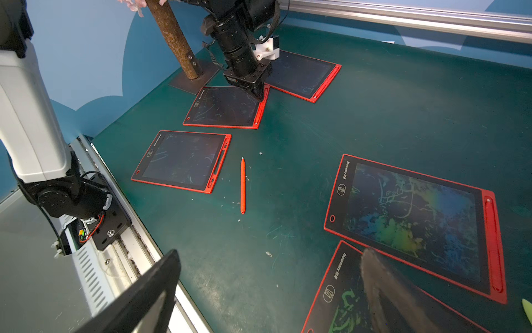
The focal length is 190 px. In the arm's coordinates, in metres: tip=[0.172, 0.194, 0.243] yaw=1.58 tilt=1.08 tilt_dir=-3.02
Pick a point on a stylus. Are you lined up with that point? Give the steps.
Stylus: at (242, 163)
Going straight down, the gripper lands at: (297, 283)
Error right in the image ~ -0.103 m
Error up in the image ~ 0.208 m
Image right, in the arm's axes = (cos(yaw), sin(yaw)) = (cos(1.58), sin(1.58)) = (-0.009, 1.000)
Image up, in the arm's axes = (-sin(yaw), cos(yaw)) = (-1.000, -0.009)
Move = error right * image right + error up * image up = -0.103 * (-0.009, 1.000) + 0.208 * (-1.000, -0.009) = (-0.207, -0.105) m
Goal = tip + move = (0.172, 0.194) + (-0.207, -0.105) = (-0.035, 0.089) m
Distance to move = sqrt((-0.207)**2 + (-0.105)**2) = 0.232 m
Lined up (within 0.02 m)? 0.232 >= 0.02, so no
